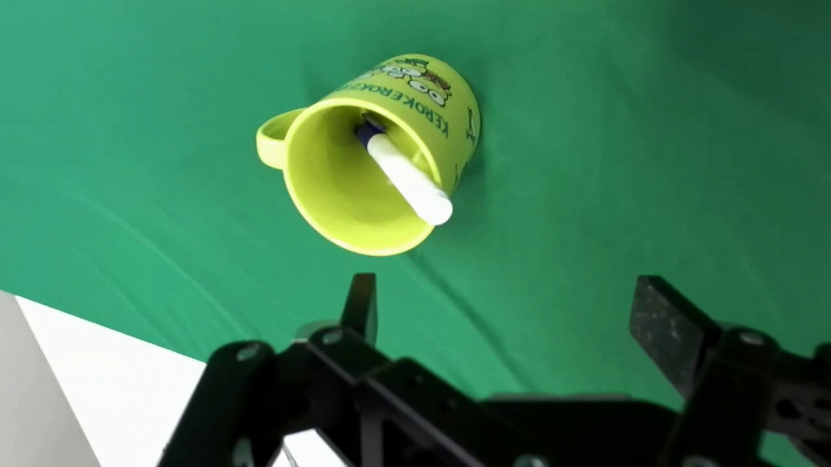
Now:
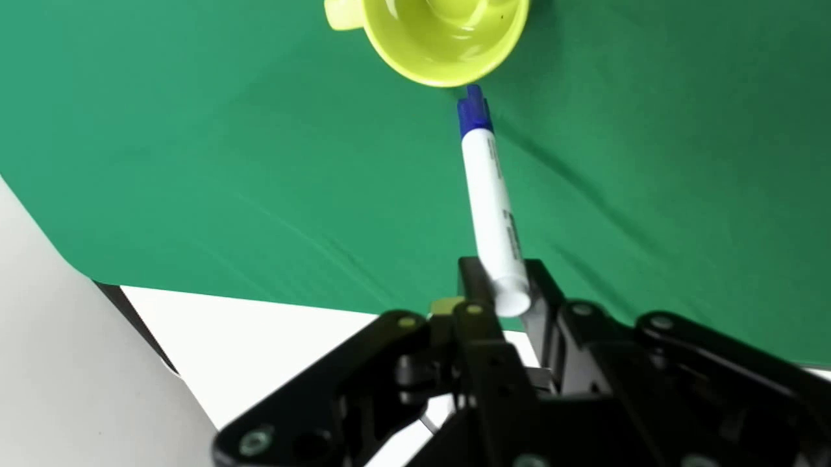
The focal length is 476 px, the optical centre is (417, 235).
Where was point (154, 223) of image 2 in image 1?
[53, 242]
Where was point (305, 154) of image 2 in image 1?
[225, 227]
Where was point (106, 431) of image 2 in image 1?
out of view
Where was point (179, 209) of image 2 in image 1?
[83, 237]
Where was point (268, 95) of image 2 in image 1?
[198, 165]
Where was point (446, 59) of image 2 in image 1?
[370, 221]
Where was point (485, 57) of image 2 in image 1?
[399, 235]
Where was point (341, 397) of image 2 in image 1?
on the gripper
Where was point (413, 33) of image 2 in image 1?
[340, 182]
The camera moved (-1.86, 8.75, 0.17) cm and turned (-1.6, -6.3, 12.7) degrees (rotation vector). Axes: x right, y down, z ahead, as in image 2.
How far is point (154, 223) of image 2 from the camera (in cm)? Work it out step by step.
Match in image 1: (53, 242)
Lens distortion: small
Corrected for the turn = (53, 242) rotated by (1.6, 6.3, -12.7) degrees = (138, 297)
Disparity in y = 297 - 223 = 74 px
Pixels from centre = 297 - 235 = 62 px
Depth = (focal length · move down - pixels from centre · move ahead) / disparity = (476 · 8.75 - 62 · 0.17) / 74 = (4165 - 10.54) / 74 = 4154.46 / 74 = 56.1 cm
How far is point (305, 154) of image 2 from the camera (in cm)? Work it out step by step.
Match in image 1: (225, 227)
Lens distortion: small
Corrected for the turn = (225, 227) rotated by (1.6, 6.3, -12.7) degrees = (285, 250)
Disparity in y = 250 - 154 = 96 px
Pixels from centre = 250 - 235 = 15 px
Depth = (focal length · move down - pixels from centre · move ahead) / disparity = (476 · 8.75 - 15 · 0.17) / 96 = (4165 - 2.55) / 96 = 4162.45 / 96 = 43.4 cm
